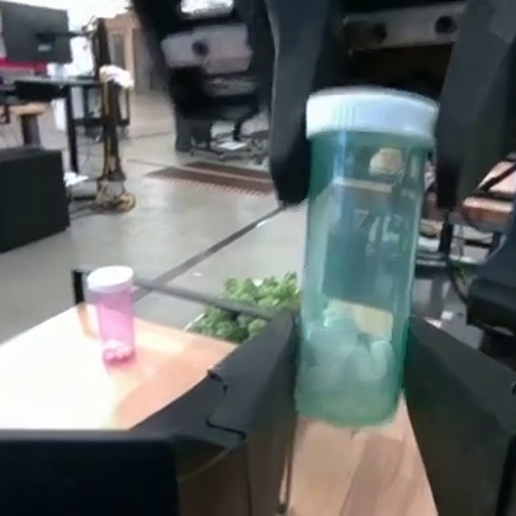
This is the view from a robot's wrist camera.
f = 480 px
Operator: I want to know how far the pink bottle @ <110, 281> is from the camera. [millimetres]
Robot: 309 mm
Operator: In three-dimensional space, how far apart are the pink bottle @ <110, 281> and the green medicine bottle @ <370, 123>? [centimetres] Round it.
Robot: 26 cm
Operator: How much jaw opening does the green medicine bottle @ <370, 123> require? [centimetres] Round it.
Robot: 2 cm
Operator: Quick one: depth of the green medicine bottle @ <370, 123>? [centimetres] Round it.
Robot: 9 cm
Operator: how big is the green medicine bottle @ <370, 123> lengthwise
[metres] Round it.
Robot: 0.07 m
